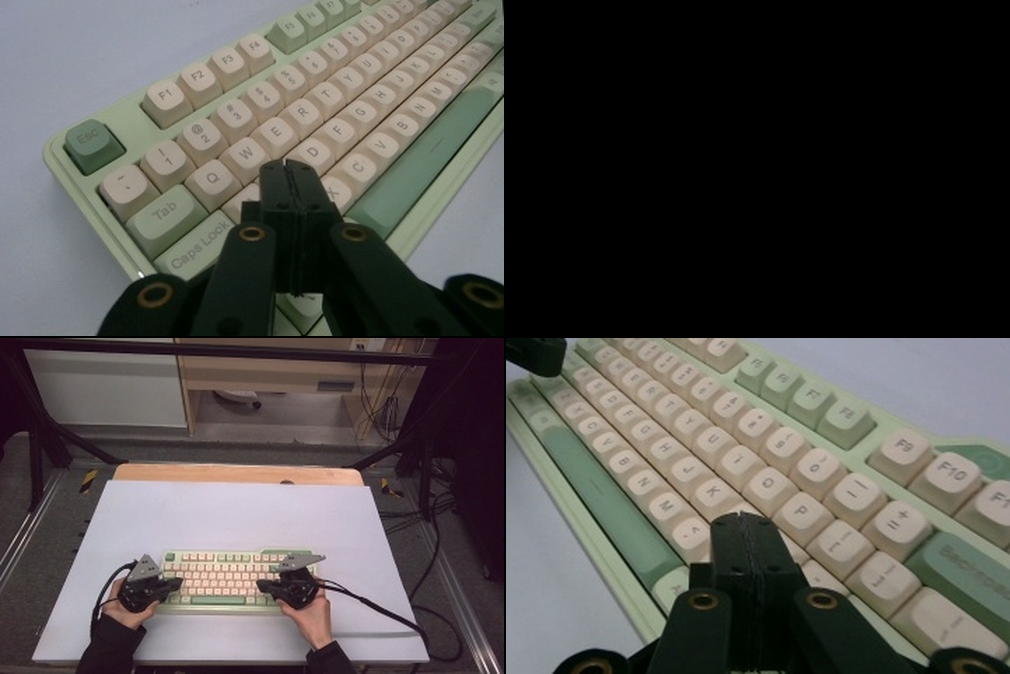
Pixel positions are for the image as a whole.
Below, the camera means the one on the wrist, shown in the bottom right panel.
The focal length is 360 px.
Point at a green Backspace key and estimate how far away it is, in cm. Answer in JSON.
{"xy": [977, 587], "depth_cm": 10.9}
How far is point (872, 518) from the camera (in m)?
0.13
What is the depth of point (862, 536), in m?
0.13
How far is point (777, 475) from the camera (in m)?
0.15
